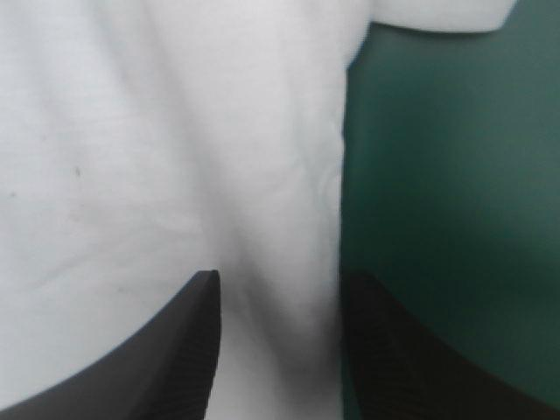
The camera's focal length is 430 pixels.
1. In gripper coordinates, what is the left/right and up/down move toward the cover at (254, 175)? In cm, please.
0.8 cm left, 3.6 cm up.
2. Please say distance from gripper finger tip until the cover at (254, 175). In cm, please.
3.7 cm.
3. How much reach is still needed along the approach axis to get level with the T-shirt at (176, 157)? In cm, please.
2.1 cm.
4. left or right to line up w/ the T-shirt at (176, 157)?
Left.
